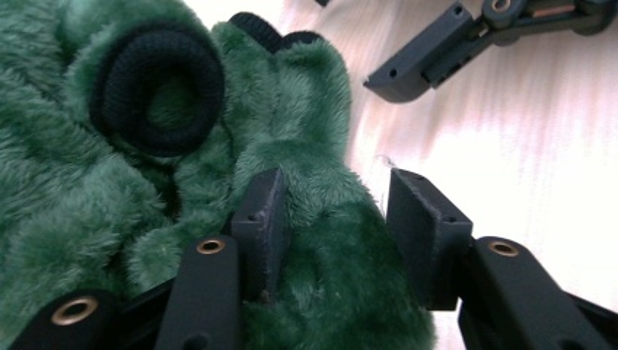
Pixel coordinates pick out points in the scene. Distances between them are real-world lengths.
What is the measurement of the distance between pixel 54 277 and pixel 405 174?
0.358 feet

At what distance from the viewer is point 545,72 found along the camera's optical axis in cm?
16.6

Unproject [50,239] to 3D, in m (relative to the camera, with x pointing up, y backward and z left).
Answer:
(-0.020, -0.096, 0.079)

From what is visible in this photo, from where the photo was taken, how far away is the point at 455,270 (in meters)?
0.072

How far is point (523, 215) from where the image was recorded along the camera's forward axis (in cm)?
13.8

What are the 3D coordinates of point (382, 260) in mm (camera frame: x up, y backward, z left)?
(-23, -87, -20)

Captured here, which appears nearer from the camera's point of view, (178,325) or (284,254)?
(178,325)

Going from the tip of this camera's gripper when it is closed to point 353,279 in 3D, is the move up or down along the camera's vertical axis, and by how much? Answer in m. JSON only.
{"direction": "down", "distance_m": 0.023}

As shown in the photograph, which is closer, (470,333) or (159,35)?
(470,333)

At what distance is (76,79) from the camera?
0.101 metres

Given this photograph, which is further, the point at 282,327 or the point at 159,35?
the point at 159,35

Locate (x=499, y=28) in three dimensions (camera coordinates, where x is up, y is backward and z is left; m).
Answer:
(0.047, -0.101, -0.061)

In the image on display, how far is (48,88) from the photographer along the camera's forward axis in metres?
0.101

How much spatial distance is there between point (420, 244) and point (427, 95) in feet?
0.334

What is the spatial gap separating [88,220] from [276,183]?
0.063 metres

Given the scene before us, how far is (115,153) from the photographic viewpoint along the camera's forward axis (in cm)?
10.8

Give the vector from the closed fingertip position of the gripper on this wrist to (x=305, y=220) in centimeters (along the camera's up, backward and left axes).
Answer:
(-0.6, 2.1, 1.1)

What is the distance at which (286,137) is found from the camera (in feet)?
0.383

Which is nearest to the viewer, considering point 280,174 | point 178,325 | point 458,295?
point 178,325

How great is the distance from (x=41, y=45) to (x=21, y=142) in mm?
31

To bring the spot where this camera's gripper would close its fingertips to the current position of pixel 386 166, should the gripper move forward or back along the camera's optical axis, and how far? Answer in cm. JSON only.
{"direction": "forward", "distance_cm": 2.9}

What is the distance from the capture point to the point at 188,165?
115 mm

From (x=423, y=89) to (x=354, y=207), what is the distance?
5.9cm

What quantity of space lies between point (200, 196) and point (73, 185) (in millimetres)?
43

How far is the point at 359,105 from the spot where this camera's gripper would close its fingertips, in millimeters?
58

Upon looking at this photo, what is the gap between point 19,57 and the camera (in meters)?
0.097

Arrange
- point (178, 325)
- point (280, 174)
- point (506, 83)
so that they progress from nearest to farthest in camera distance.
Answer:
1. point (178, 325)
2. point (280, 174)
3. point (506, 83)
